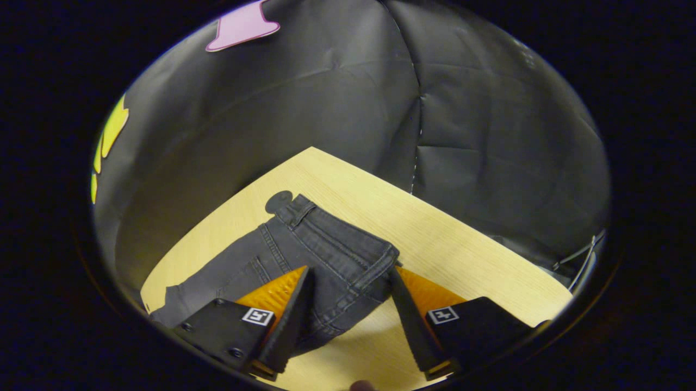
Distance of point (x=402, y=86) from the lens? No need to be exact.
41 cm
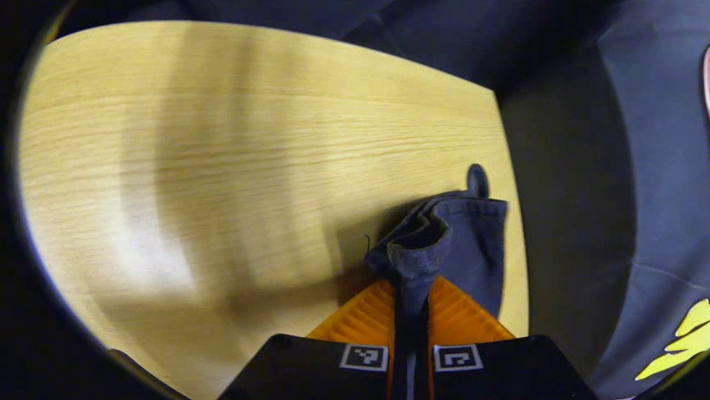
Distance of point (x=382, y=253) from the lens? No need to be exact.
14 cm
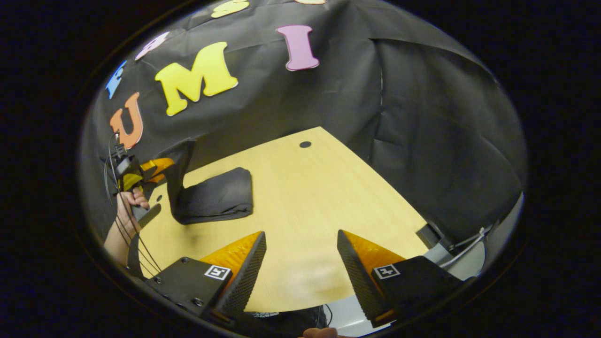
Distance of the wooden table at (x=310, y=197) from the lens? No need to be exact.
37 cm
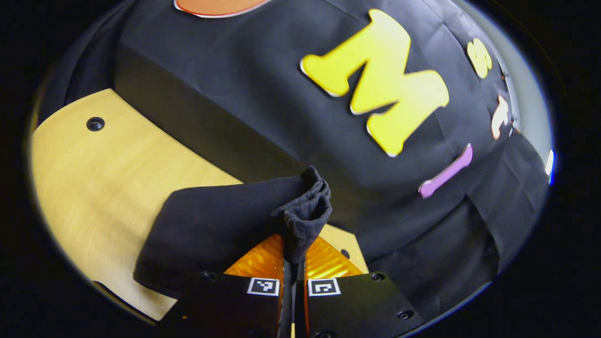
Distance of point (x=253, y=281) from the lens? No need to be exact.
6 cm
